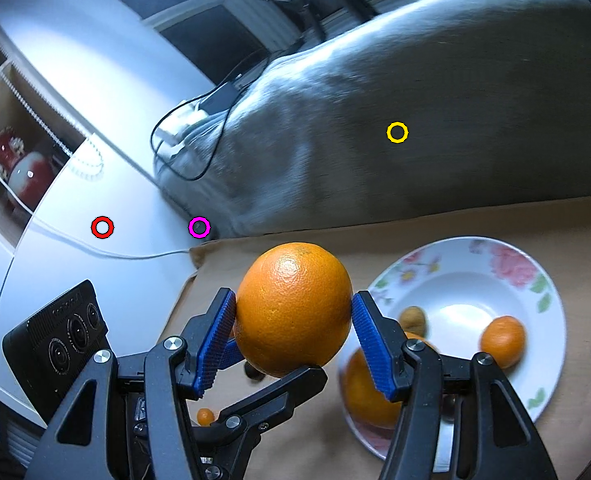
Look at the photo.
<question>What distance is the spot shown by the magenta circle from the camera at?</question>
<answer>51.4 cm.</answer>
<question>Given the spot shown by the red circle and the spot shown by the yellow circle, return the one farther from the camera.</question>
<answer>The spot shown by the red circle.</answer>
